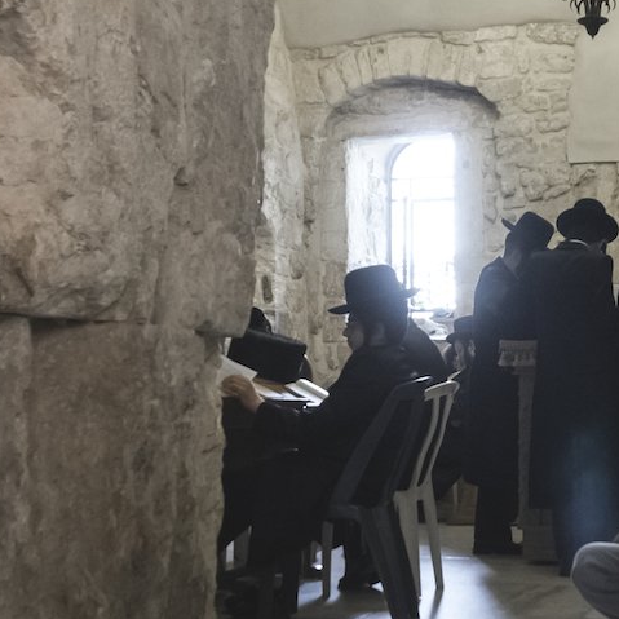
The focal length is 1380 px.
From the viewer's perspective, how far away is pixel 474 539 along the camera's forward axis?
619 centimetres

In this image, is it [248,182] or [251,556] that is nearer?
[248,182]

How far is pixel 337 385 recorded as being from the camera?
445cm

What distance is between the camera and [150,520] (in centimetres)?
311

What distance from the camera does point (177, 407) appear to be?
3223 millimetres

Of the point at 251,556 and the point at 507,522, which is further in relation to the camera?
the point at 507,522

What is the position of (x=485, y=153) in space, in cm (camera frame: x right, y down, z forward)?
(124, -110, 974)

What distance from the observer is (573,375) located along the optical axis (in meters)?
5.52

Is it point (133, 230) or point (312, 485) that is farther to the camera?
point (312, 485)

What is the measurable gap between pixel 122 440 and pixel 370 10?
7.18 metres

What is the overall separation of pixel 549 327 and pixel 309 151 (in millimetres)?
4796

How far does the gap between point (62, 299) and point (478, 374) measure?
343 centimetres

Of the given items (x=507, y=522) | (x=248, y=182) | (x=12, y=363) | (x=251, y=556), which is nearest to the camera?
(x=12, y=363)

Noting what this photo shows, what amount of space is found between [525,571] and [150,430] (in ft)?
9.52

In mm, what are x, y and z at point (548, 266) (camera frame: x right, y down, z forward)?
(958, -172, 5492)

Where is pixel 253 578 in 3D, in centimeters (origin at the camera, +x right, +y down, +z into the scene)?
(-19, 92, 467)

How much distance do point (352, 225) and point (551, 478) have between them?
4864 millimetres

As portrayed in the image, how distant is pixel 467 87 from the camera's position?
971cm

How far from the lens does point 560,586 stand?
17.0 ft

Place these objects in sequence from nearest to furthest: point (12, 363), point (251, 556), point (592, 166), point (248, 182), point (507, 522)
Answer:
point (12, 363), point (248, 182), point (251, 556), point (507, 522), point (592, 166)

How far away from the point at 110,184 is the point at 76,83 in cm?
21

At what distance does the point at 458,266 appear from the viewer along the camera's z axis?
9813 mm

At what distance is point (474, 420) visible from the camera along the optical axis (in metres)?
6.01
